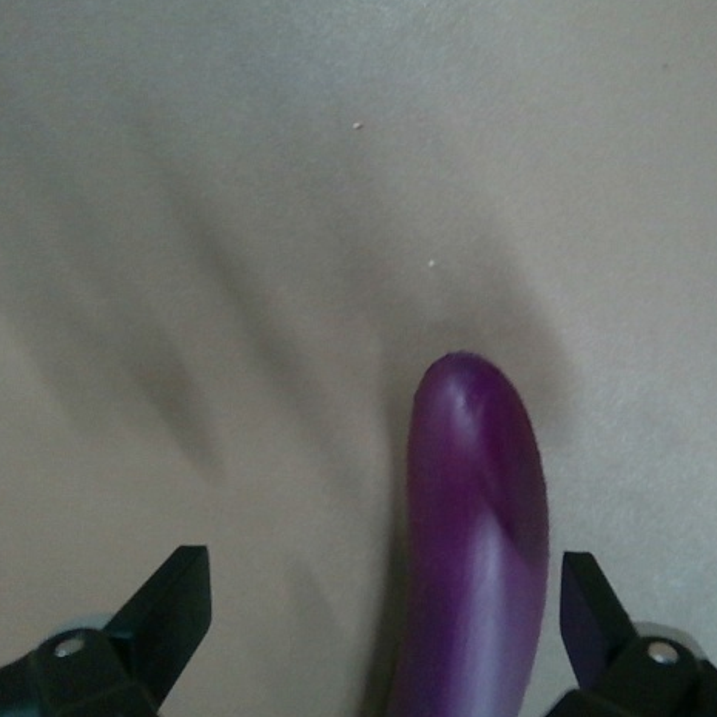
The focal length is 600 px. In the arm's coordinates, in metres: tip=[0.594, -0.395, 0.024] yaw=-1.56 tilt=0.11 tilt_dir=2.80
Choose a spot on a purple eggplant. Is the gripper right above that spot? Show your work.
Purple eggplant: at (475, 491)
Spot straight below the gripper: (394, 538)
Error right in the picture ≈ 0.024 m
Error up in the picture ≈ 0.031 m
Picture right, in the arm's axes = (cos(yaw), sin(yaw)) = (cos(-1.56), sin(-1.56)) = (0.011, -1.000)
Picture up, in the arm's axes = (-sin(yaw), cos(yaw)) = (1.000, 0.011)
Move = error right · picture right + error up · picture up = 0.024 · (0.011, -1.000) + 0.031 · (1.000, 0.011) = (0.031, -0.024) m
New position = tip + move = (0.594, -0.395) + (0.031, -0.024) = (0.625, -0.419) m
Distance to move = √(0.031² + (-0.024)²) = 0.039 m
Lined up (within 0.02 m)? 0.039 ≥ 0.02, so no
